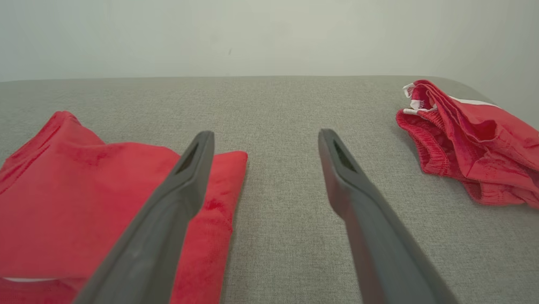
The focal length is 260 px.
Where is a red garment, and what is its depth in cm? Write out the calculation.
Position in the image: (480, 149)
Endpoints: (480, 202), (524, 123)
Span in the image = √((524 - 480)² + (202 - 123)²) = 90 px
Actual span ≈ 7.6 cm
Distance from the camera = focal length · actual span / span in the image = 260 · 7.6 / 90 = 22.0 cm
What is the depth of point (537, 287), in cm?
18.2
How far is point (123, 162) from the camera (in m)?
0.24
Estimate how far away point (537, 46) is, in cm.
60.1
